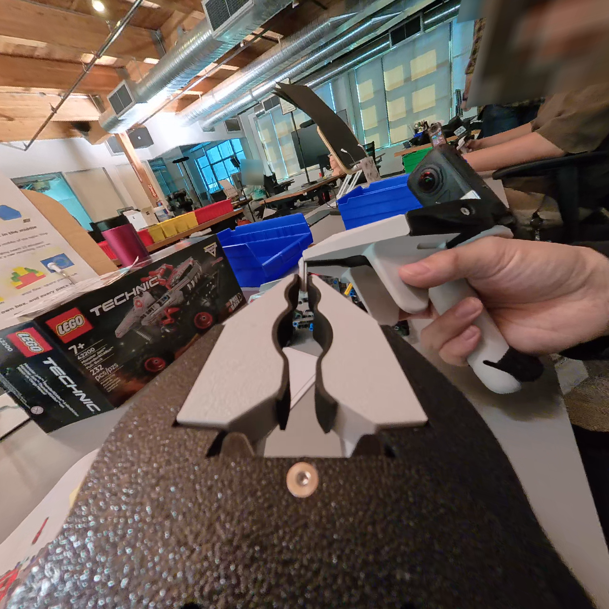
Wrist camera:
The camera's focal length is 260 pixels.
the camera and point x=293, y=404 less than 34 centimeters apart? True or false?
true

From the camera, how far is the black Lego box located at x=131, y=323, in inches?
Its depth is about 13.3 inches.

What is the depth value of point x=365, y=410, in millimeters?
That's 67 millimeters.

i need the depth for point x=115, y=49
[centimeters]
Roughly 376.8 centimeters from the viewpoint.

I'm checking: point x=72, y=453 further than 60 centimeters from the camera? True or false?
false

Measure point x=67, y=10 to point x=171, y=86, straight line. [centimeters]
Estimated: 124.6 centimeters.

